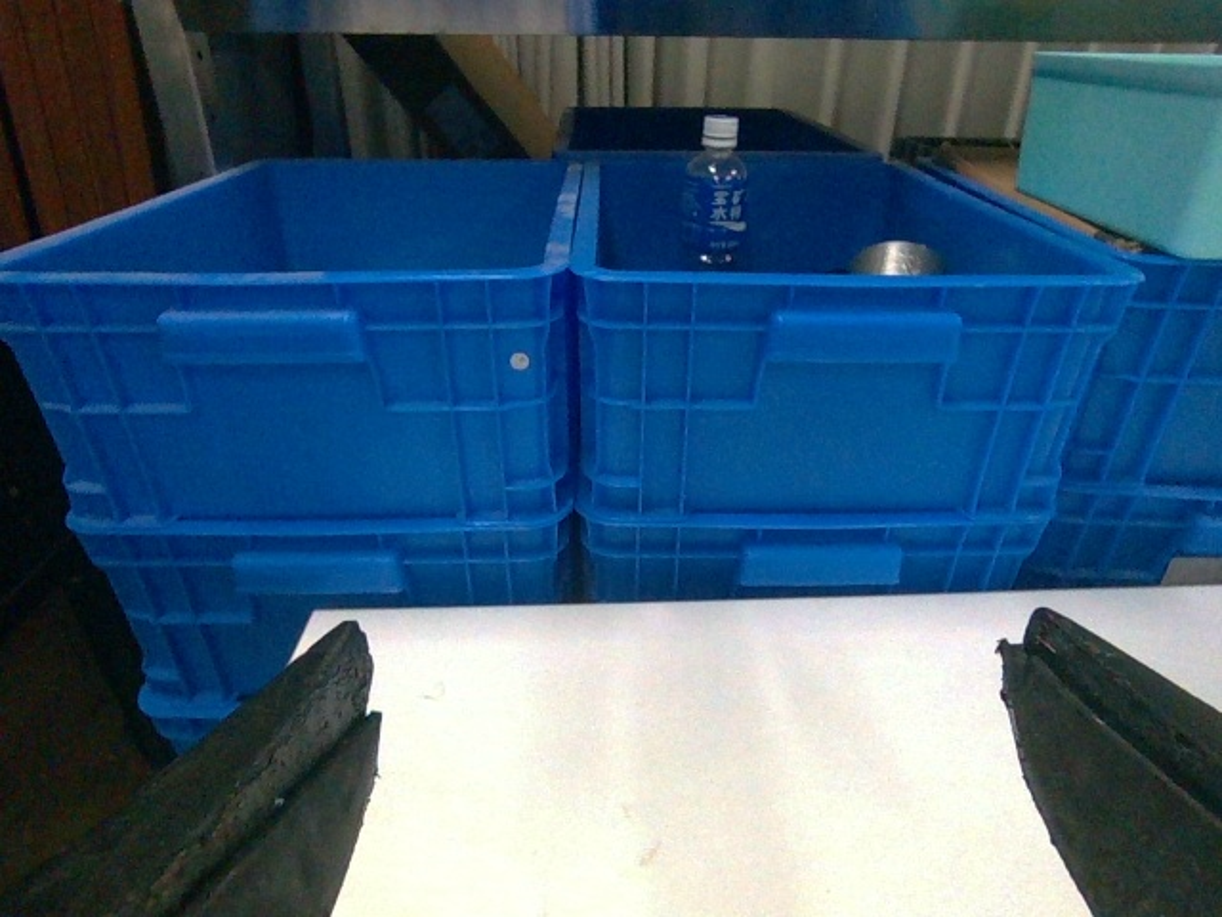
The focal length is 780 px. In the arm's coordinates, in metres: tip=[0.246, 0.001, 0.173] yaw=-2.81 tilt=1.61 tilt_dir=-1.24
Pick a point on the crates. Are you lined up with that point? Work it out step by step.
Crates: at (640, 392)
Going straight down, the gripper lands: below the image
Gap right in the image ≈ 0.000 m
Gap up in the image ≈ 0.331 m
Image right, in the arm's axes = (cos(yaw), sin(yaw)) = (cos(-2.81), sin(-2.81)) = (-0.946, -0.326)
Image up, in the arm's axes = (-sin(yaw), cos(yaw)) = (0.326, -0.946)
Move = gap right × image right + gap up × image up = 0.000 × (-0.946, -0.326) + 0.331 × (0.326, -0.946) = (0.108, -0.313) m
Goal = tip + move = (0.246, 0.001) + (0.108, -0.313) = (0.354, -0.312) m
Length of the move = √(0.108² + (-0.313)²) = 0.331 m
Lined up (within 0.02 m)? 0.331 ≥ 0.02, so no
